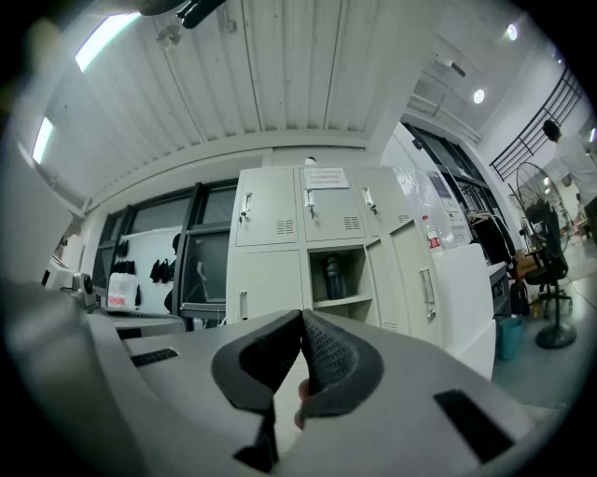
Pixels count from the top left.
the surface at <275, 180> z distance from camera ... 68.7 cm.
the surface at <231, 154> to the surface at <210, 318> dist ... 170.9 cm.
est. distance the surface at <374, 193> to the surface at <275, 180> ... 52.4 cm.
closer to viewer the surface at <231, 154> vs the surface at <339, 189> ... The surface at <339, 189>.
the surface at <339, 189>–the surface at <237, 270> distance ... 60.0 cm.
camera range to the surface at <237, 270> ... 51.7 cm.
